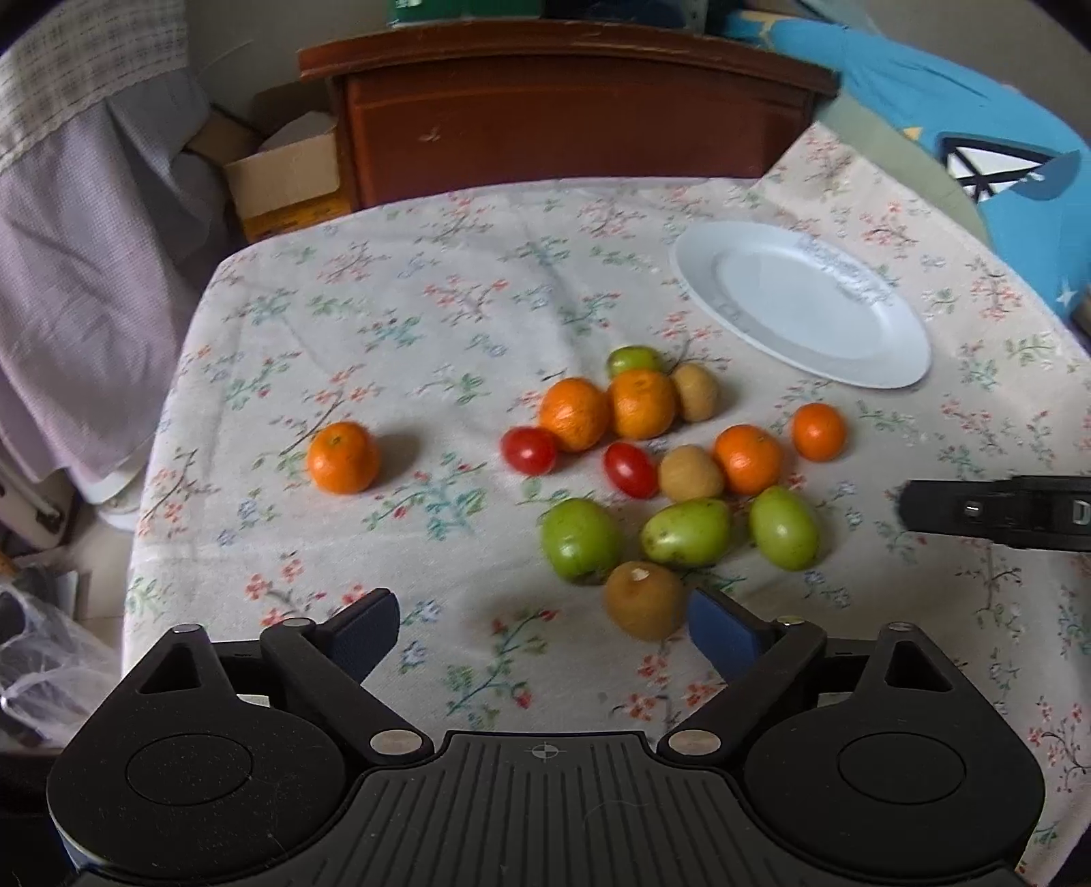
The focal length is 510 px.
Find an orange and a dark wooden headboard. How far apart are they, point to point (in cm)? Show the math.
Orange: at (573, 411), depth ≈ 21.7 cm
Dark wooden headboard: at (464, 103), depth ≈ 32.7 cm
Offset across the image ≈ 28.0 cm
Depth offset = 32.7 - 21.7 = 11.0 cm
Straight-line distance = √(offset across the image² + depth offset²) = √(28.0² + 11.0²) = 30.1 cm
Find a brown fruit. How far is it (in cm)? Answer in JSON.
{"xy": [691, 472], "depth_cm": 20.5}
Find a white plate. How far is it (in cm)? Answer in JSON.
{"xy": [797, 297], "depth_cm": 32.8}
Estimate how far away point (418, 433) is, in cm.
24.1
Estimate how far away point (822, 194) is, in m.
0.41
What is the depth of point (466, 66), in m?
0.30
